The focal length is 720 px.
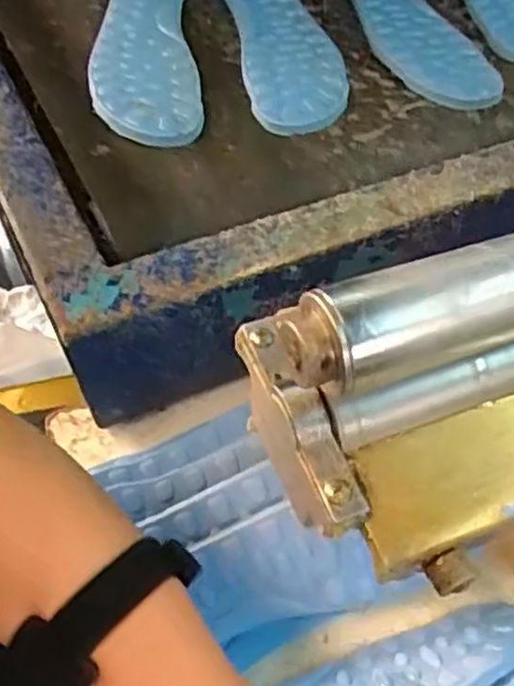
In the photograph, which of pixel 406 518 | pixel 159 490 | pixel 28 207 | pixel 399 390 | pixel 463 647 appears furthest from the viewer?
pixel 28 207

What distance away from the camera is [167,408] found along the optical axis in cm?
52.9

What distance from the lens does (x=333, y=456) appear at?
0.265 m

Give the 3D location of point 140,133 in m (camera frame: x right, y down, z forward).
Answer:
(-0.080, -0.146, 0.537)

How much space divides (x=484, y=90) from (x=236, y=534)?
40.6cm

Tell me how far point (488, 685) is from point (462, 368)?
0.177 meters

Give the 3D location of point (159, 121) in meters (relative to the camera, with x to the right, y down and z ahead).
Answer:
(-0.066, -0.155, 0.535)

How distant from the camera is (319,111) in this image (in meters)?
0.557

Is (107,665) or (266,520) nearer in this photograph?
(107,665)

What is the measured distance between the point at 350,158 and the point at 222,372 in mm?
186

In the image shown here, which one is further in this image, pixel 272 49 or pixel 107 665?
pixel 272 49

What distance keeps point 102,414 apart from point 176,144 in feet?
0.658

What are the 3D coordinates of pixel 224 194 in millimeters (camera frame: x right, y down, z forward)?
(-21, -101, 515)

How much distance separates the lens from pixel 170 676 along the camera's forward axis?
27.4cm

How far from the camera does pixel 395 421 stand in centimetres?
28.6

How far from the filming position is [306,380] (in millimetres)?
251

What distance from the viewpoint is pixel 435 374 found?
286mm

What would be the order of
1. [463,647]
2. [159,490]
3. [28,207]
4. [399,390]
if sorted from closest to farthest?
[399,390] < [463,647] < [159,490] < [28,207]

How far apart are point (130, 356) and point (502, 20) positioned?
46.1 centimetres

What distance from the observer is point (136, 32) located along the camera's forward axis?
0.613 m

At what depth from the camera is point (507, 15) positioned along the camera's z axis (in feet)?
2.131

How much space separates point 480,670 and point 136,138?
0.419 m

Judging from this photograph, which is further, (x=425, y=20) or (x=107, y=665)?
(x=425, y=20)
